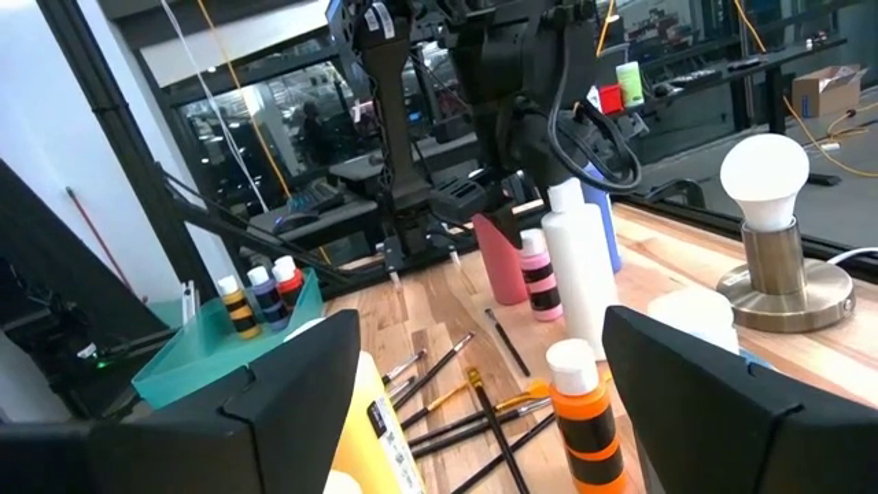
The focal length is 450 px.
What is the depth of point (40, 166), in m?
2.816
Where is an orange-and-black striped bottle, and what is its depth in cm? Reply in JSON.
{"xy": [580, 390], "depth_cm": 24.8}
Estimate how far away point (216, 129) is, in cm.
330.6
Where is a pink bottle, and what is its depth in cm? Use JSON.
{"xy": [538, 272], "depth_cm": 47.1}
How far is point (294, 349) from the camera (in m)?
0.080
